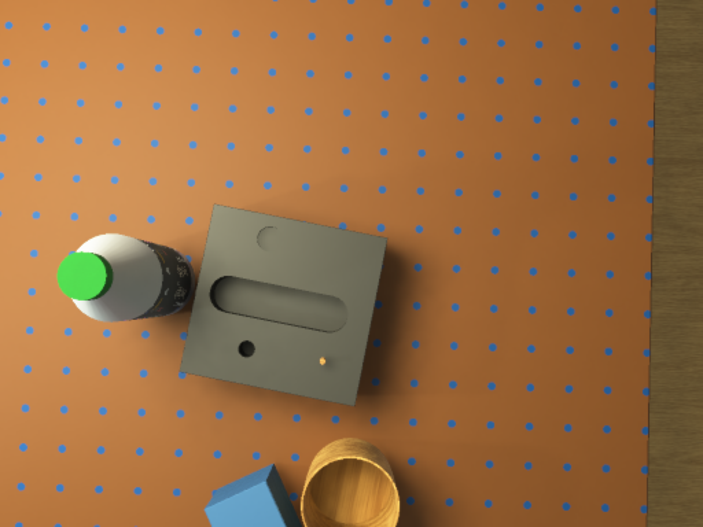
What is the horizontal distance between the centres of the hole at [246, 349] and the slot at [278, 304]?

4.2 cm

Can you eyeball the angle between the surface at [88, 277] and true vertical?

90 degrees

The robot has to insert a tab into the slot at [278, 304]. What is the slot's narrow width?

2.9 cm

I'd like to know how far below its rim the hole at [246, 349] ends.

2.2 cm

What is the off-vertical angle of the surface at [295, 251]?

90 degrees

